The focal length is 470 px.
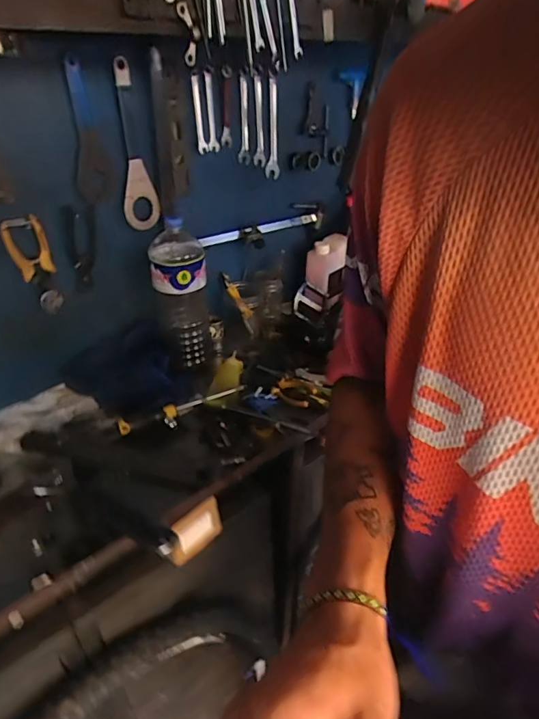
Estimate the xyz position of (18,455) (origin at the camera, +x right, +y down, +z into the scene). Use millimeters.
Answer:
(-410, 157, 757)

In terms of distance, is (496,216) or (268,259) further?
(268,259)

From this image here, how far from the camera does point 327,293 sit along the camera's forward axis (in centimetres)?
117.8

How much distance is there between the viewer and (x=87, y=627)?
66.3 cm

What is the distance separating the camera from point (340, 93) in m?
1.101

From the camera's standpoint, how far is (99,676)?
2.161 feet

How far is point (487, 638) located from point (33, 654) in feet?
1.982

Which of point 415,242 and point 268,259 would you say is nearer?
point 415,242

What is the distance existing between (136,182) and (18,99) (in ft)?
0.694

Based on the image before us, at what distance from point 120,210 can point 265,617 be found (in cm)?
84.9

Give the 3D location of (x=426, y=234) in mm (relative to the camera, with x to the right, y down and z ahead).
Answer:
(86, -68, 255)

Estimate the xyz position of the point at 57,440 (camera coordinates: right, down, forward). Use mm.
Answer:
(-359, 137, 786)

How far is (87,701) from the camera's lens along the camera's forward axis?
2.072 feet

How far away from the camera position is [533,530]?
0.249 metres

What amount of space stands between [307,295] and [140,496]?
652mm

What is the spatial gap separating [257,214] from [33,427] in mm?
650

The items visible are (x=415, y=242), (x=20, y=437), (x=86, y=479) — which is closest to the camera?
(x=415, y=242)

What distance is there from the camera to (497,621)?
0.294 meters

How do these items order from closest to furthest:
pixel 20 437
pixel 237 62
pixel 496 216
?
pixel 496 216 → pixel 20 437 → pixel 237 62

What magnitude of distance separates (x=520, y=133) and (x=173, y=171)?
2.661 feet

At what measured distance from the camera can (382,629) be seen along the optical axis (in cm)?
26.5

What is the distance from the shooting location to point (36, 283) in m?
0.797

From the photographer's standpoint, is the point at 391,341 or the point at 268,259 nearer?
the point at 391,341
